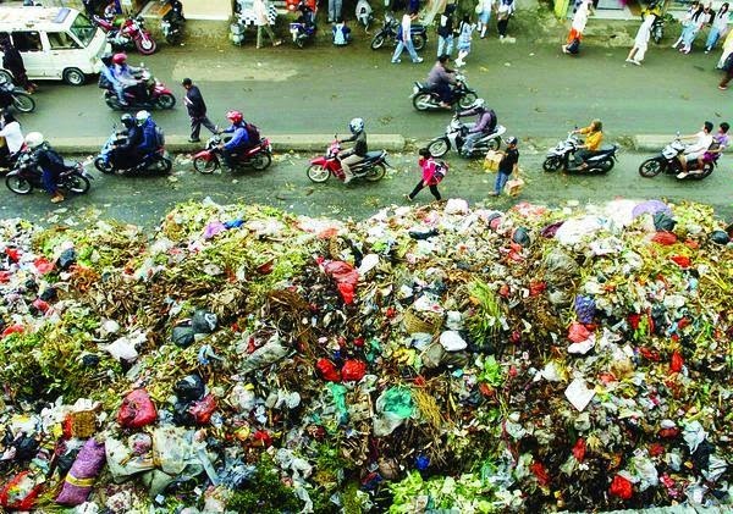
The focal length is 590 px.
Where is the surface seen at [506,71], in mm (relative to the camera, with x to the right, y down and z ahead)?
(3607, -4788, 15305)

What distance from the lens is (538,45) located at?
16516 mm

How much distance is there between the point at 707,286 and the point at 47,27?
14.5m

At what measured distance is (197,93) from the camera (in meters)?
11.9

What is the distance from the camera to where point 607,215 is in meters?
10.0

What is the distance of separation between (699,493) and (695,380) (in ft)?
4.35

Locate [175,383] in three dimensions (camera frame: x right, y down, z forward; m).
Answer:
(-2.21, 1.47, 6.86)

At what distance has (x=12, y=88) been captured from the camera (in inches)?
516

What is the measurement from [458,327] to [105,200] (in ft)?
24.5

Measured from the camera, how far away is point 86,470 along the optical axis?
629cm

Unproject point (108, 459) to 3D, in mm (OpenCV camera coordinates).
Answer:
(-2727, 2141, 6266)

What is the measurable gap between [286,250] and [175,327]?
1.91 m

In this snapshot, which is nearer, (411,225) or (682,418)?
(682,418)

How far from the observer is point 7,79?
1371 cm

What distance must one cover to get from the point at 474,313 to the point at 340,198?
473 cm

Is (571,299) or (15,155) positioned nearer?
(571,299)

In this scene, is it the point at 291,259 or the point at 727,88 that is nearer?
the point at 291,259

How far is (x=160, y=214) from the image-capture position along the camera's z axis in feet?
35.8

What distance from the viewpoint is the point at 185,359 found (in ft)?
23.4

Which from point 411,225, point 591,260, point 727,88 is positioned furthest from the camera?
point 727,88

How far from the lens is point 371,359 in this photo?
7.33 meters

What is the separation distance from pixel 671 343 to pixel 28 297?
8726 millimetres

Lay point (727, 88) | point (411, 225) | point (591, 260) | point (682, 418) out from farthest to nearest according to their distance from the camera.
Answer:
point (727, 88) > point (411, 225) > point (591, 260) > point (682, 418)
